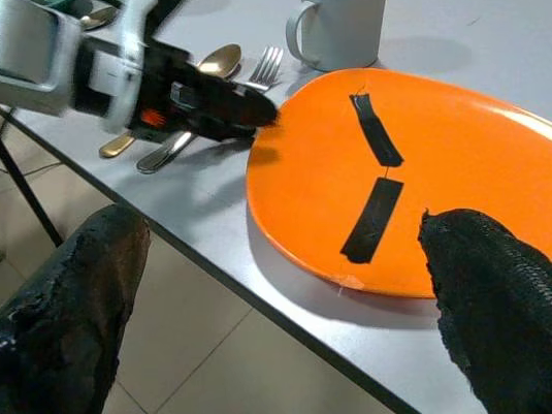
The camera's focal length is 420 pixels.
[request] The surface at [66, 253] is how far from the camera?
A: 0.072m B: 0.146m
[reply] A
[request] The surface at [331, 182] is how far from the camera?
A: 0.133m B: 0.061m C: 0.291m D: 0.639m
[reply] C
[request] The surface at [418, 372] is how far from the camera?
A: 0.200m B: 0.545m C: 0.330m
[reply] A
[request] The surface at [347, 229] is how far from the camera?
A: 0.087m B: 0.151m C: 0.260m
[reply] C
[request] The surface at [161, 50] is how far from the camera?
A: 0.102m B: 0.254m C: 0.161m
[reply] B
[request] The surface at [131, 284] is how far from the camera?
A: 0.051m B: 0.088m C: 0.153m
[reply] B
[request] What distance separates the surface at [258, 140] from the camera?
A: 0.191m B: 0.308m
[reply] B
